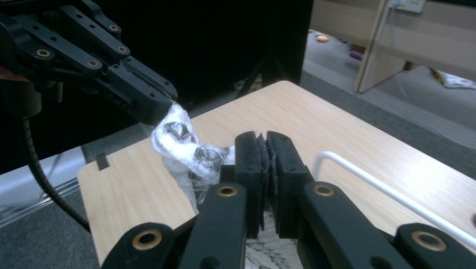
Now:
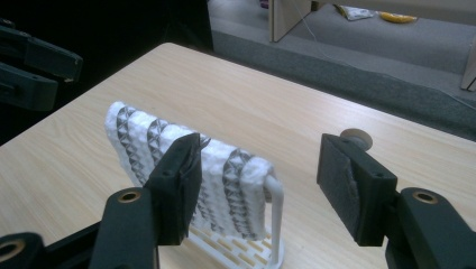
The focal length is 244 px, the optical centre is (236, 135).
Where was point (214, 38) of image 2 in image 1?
[302, 77]
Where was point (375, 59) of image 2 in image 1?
[473, 135]
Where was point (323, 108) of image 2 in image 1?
[450, 183]
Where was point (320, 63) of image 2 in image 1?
[406, 124]
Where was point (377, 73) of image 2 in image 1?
[475, 150]
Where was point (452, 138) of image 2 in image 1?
out of view
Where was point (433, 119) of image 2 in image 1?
out of view
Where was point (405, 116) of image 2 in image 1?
out of view
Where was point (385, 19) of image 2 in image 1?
out of view
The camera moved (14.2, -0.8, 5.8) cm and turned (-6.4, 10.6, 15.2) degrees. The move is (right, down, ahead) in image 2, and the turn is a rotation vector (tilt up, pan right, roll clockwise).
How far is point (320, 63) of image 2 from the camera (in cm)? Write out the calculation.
In image 1: (406, 124)
Lens distortion: small
Corrected for the turn = (406, 124) rotated by (6.4, -10.6, -15.2) degrees = (338, 64)
Parallax in x = 338 - 320 = 18 px
Pixels from centre = 338 - 236 = 102 px
Depth = (focal length · move right - pixels from centre · move ahead) / parallax = (244 · 14.2 - 102 · 5.8) / 18 = (3464.8 - 591.6) / 18 = 2873.2 / 18 = 159.6 cm
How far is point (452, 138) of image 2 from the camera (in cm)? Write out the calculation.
In image 1: out of view, so can't triangulate
Depth ≈ 37.1 cm
